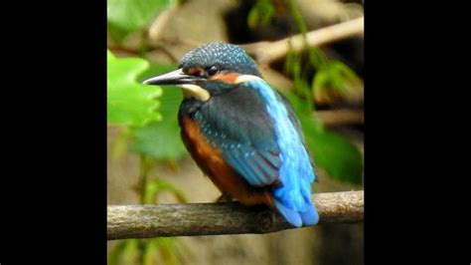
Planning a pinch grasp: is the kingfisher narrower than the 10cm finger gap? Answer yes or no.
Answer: yes
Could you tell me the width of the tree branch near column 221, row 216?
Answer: about 1.7cm
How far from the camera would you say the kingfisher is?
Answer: about 84.7cm
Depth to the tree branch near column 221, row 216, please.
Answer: about 86.6cm
